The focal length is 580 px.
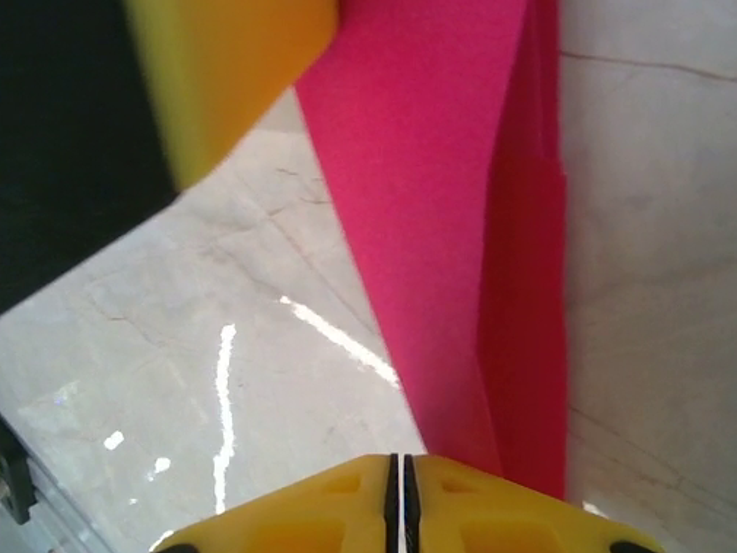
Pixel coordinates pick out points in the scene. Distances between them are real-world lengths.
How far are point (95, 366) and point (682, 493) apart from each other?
0.185 meters

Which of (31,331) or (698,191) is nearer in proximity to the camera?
(698,191)

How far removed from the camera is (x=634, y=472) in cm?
8.1

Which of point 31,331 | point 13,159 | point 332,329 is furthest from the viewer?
point 31,331

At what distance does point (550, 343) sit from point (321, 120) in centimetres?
4.7

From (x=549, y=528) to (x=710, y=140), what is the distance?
47 mm

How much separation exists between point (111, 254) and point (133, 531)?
14.2 cm

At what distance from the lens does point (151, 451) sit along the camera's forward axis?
0.197 meters

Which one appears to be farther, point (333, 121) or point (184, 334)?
point (184, 334)

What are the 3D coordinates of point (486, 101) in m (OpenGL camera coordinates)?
(0.015, 0.022, -0.070)

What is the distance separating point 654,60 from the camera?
0.060 metres

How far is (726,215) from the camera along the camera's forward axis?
2.42 inches

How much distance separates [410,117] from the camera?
76 mm

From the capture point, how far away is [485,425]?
0.286 feet

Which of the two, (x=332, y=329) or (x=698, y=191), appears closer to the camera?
(x=698, y=191)

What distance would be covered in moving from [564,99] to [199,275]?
0.095 meters

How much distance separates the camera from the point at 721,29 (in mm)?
56

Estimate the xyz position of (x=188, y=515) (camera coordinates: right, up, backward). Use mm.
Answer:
(-60, -81, -196)

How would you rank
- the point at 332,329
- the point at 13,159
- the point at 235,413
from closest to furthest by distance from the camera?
the point at 13,159, the point at 332,329, the point at 235,413

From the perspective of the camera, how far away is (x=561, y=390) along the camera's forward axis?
0.081 meters

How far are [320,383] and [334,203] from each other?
4.5 cm

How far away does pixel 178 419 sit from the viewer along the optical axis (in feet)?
0.569

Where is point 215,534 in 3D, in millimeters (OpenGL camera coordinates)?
(-18, -30, -67)
